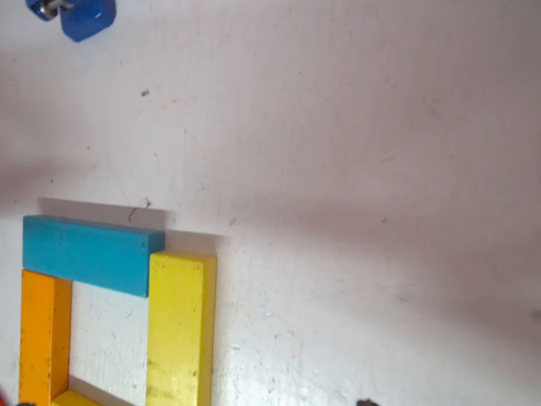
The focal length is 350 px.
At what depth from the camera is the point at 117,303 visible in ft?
0.589

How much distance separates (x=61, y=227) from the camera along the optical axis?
171mm

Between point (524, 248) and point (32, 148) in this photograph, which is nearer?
point (524, 248)

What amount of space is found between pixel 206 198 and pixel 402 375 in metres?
0.107

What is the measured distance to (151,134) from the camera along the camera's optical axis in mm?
174

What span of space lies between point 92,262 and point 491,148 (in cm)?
17.5

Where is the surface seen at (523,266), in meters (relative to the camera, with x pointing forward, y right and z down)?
(0.134, 0.083, 0.021)

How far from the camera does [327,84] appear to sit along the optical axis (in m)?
0.151

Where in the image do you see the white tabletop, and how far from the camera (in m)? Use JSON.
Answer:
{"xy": [417, 157], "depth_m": 0.143}

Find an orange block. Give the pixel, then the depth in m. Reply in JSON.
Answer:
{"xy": [42, 339], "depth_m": 0.178}

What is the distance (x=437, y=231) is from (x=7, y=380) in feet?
0.897

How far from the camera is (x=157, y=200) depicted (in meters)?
0.173

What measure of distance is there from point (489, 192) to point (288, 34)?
9.5 centimetres

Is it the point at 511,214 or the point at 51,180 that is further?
the point at 51,180

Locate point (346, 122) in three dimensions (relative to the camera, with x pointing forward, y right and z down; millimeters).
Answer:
(149, 28, -30)

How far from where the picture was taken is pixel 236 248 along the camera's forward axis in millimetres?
161

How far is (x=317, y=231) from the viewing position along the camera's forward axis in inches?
5.98

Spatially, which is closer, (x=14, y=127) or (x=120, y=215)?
(x=120, y=215)

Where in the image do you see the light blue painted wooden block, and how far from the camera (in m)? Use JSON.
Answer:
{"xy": [91, 257], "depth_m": 0.166}

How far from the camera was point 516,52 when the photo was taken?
0.136 m

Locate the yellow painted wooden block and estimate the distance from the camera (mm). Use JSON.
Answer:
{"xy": [175, 355], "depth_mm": 153}
